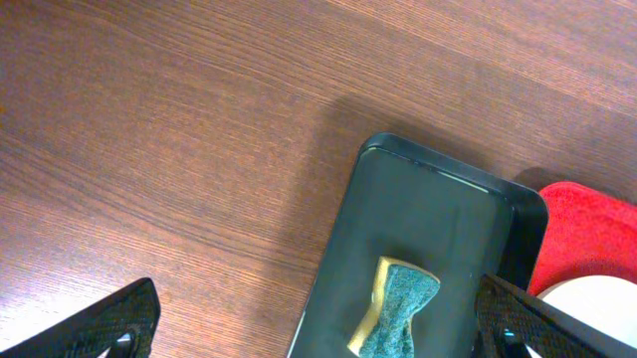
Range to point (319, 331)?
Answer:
Estimated at 11.9 inches.
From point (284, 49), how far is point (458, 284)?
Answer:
11.6 inches or so.
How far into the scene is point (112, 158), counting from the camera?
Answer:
It's 11.6 inches away.
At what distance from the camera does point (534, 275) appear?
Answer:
Its depth is about 13.1 inches.
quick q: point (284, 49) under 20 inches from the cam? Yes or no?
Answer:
yes
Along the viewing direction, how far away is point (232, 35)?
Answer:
12.5 inches or so.
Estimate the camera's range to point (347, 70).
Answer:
I'd say 13.0 inches.
